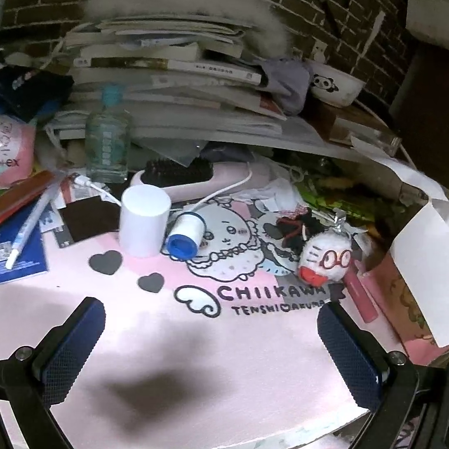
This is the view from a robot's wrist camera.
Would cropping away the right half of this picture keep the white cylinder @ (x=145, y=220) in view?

Yes.

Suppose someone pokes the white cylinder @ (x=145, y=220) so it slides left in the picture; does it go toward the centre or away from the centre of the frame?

Away from the centre.

